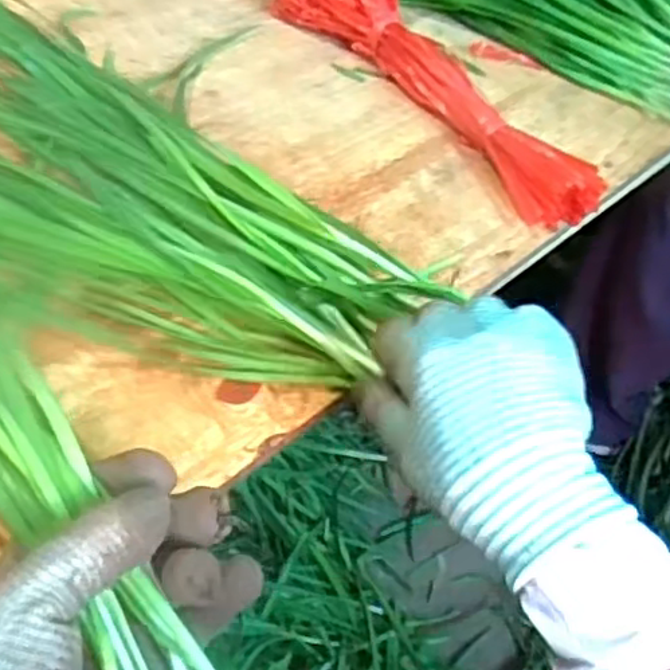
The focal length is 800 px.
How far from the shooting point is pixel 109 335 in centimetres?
40.9

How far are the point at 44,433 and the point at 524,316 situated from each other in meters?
0.20

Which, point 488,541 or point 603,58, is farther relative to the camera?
point 603,58

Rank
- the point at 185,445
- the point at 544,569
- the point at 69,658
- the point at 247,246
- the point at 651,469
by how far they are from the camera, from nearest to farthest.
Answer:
1. the point at 69,658
2. the point at 544,569
3. the point at 185,445
4. the point at 247,246
5. the point at 651,469

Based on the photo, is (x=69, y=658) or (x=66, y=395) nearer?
(x=69, y=658)

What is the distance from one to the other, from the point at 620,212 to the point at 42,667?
0.86 m

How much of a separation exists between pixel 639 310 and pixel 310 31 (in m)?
0.56

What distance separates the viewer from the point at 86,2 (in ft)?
2.11

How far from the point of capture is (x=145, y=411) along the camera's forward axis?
38.5 centimetres

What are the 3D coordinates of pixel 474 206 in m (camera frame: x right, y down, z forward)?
(0.094, -0.087, 0.547)

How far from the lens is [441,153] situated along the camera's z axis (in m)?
0.58

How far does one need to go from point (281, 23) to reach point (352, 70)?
0.271ft

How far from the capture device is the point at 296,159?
544mm

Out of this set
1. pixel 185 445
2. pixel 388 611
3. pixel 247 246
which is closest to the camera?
pixel 185 445

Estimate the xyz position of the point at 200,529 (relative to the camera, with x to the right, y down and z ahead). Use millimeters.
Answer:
(-48, 70, 287)

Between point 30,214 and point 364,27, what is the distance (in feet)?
1.05

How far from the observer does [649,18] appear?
68.3cm

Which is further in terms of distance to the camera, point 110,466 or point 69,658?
point 110,466

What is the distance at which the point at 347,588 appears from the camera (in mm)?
1003

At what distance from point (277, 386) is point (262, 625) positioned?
2.072 ft

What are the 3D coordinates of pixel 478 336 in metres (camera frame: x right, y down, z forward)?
(0.059, 0.001, 0.330)

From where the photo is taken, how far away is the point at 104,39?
606mm

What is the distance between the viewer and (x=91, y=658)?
0.865ft
